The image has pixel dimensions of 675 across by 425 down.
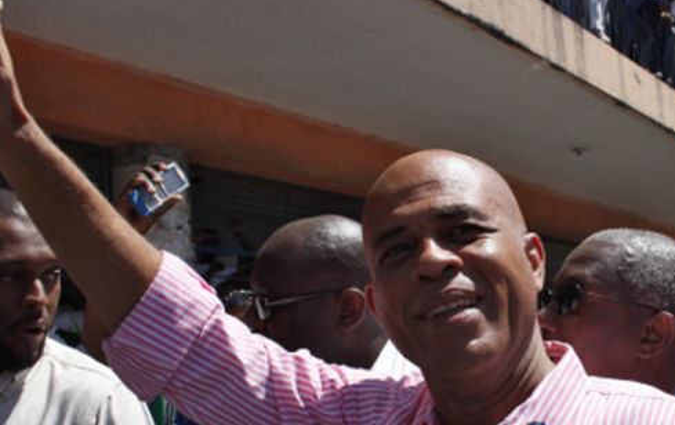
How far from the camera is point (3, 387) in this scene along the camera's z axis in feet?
7.84

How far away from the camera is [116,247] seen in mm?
1527

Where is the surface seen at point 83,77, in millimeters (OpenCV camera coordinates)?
(-1527, -809, 5589)

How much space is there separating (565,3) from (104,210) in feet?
22.5

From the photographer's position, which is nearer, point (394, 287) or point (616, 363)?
point (394, 287)

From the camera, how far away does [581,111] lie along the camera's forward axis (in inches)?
294

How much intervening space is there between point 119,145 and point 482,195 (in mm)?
4653

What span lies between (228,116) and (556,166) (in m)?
4.01

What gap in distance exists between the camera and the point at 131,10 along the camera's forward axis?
5.05 m

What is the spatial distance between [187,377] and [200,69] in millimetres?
4569

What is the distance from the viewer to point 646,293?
2.52 meters

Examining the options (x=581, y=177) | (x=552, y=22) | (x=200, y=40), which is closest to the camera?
(x=200, y=40)

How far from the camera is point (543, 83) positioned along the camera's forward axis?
676 centimetres

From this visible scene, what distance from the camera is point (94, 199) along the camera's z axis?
1510 mm

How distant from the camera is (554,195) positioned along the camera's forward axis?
10.4 meters

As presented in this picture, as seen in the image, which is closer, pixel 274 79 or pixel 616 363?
pixel 616 363

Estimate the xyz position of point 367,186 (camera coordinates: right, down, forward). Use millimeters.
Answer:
(253, -213, 7780)

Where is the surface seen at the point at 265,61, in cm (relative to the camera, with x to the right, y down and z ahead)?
(-46, -96, 590)

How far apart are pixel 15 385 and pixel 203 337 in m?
1.04

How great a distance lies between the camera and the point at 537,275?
1.63 metres

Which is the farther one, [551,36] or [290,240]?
[551,36]

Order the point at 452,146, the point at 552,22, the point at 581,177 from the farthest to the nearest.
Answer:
the point at 581,177 → the point at 452,146 → the point at 552,22

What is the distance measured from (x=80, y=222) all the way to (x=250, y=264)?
5320mm
